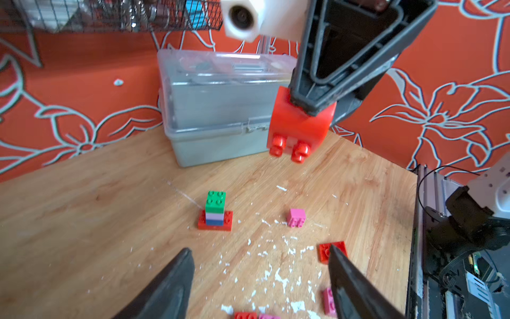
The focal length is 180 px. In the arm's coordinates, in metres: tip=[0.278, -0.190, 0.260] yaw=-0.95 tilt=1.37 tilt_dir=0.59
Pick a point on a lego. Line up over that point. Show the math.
Lego: pixel (216, 202)
Spot straight below the gripper: below the image
Gap right in the image ≈ -0.052 m
Gap up in the image ≈ 0.151 m
Image right, in the arm's axes = (cos(yaw), sin(yaw)) = (cos(-0.95), sin(-0.95)) = (0.582, -0.813)
Image up, in the arm's axes = (-sin(yaw), cos(yaw)) = (0.813, 0.582)
Move = gap right * image right + gap up * image up = -0.052 * (0.582, -0.813) + 0.151 * (0.813, 0.582) = (0.092, 0.130) m
Goal = tip + move = (0.278, -0.190) + (0.092, 0.130) = (0.370, -0.060) m
Length of the move = sqrt(0.092^2 + 0.130^2) = 0.159 m
Lined up already (within 0.02 m)? 0.159 >= 0.02, so no
